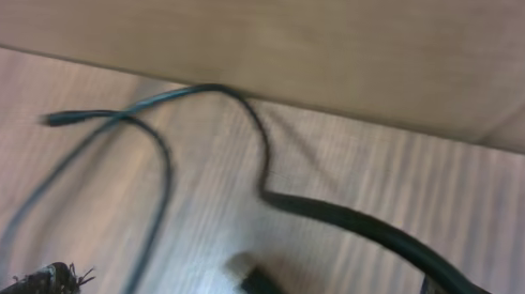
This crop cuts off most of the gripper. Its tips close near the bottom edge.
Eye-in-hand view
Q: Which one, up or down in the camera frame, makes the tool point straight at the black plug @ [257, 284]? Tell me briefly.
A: Camera frame says down.
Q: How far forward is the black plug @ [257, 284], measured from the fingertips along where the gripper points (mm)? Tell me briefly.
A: Around 72 mm to go.
